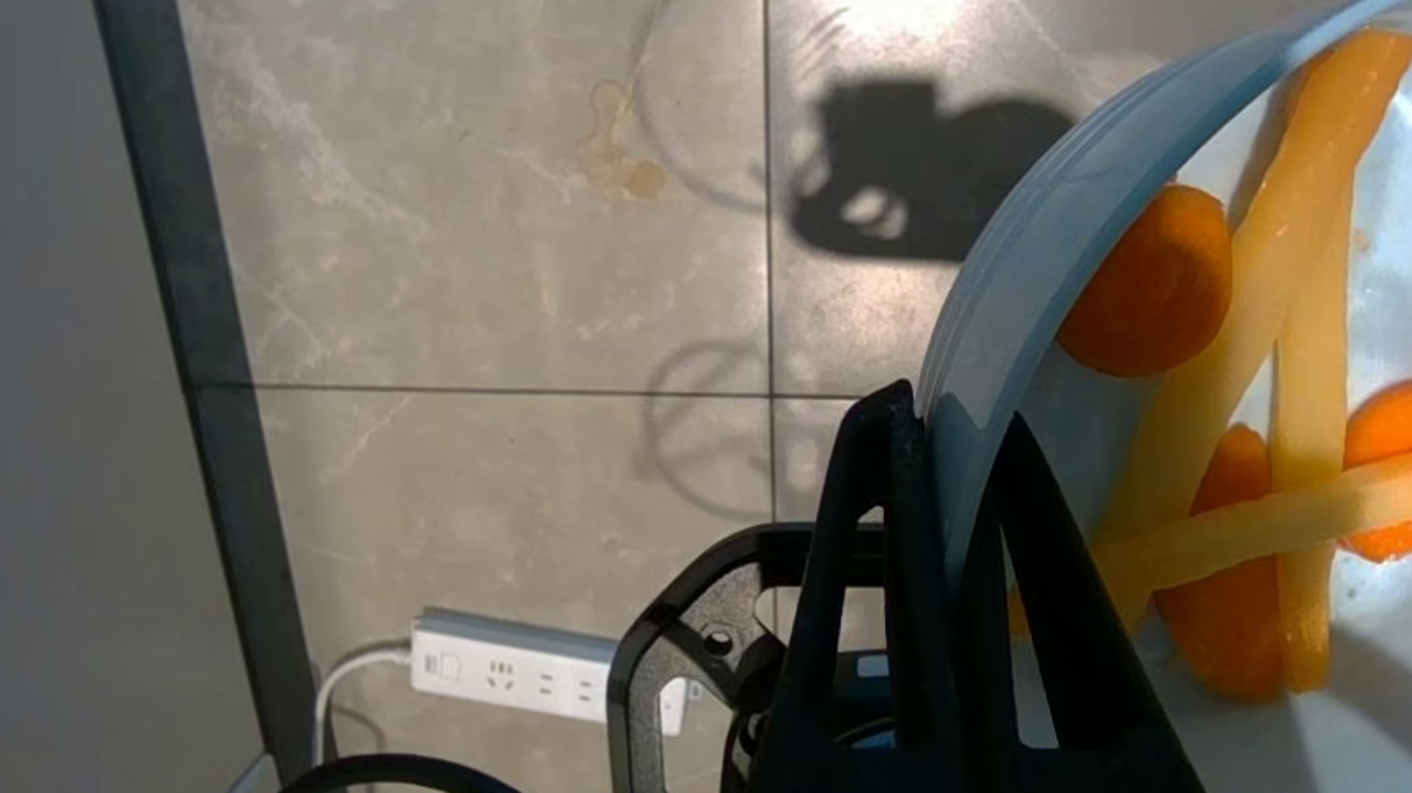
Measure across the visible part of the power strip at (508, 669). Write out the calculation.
True size ≈ 6.3 cm
Endpoints: (503, 704), (517, 623)
Size in pixels = √((517 - 503)² + (704 - 623)²) = 82 px
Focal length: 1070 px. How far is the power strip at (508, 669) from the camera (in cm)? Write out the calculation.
Depth = focal length × true size / size in pixels = 1070 × 6.3 / 82 = 82.2 cm
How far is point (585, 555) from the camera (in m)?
0.801
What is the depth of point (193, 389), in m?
0.764
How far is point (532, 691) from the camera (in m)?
0.811
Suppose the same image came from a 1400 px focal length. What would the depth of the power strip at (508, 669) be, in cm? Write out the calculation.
Depth = focal length × true size / size in pixels = 1400 × 6.3 / 82 = 107.6 cm
